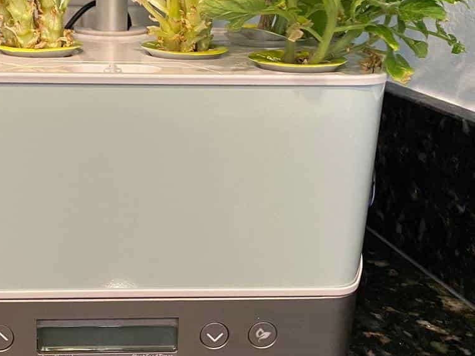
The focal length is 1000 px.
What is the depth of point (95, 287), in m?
0.485
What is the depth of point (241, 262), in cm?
48.8
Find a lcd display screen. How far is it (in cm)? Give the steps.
Location: (108, 334)
Opposite edges: (37, 336), (177, 334)
Size in pixels = √((177 − 37)² + (336 − 334)²) = 140 px
True size ≈ 6.9 cm
Distance from the camera = focal length × true size / size in pixels = 1000 × 6.9 / 140 = 49.3 cm
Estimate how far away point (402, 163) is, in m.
0.647
